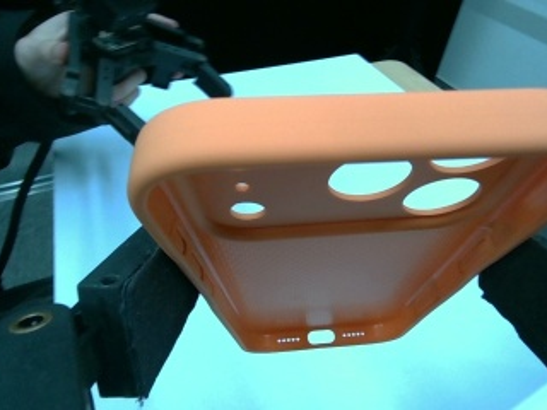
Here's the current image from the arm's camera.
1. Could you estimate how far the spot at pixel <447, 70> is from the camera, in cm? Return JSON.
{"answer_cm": 167.7}
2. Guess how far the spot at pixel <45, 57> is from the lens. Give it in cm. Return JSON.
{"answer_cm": 32.5}
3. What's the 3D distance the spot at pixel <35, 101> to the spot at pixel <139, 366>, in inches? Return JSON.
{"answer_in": 14.4}
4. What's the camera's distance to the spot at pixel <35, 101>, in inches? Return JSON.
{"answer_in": 14.0}
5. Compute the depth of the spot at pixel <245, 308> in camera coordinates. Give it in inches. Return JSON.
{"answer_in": 5.6}
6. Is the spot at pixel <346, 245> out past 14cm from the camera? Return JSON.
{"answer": false}
